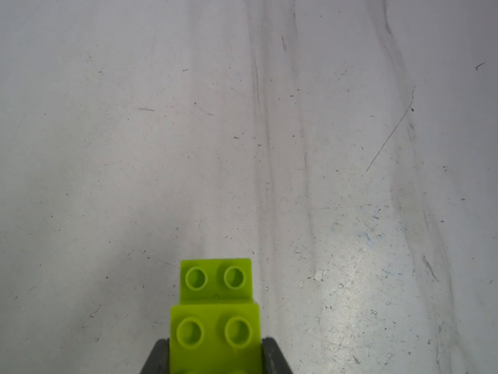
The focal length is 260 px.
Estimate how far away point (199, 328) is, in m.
0.08
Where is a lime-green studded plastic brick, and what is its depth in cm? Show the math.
Position in the image: (215, 349)
Edge pixels: (169, 345), (260, 345)
Size in pixels = 260 - 169 = 91 px
Real size: about 2.8 cm
Distance from the camera = focal length * real size / size in pixels = 260 * 2.8 / 91 = 8.0 cm
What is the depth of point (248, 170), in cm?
19.9
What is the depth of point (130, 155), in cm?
19.8
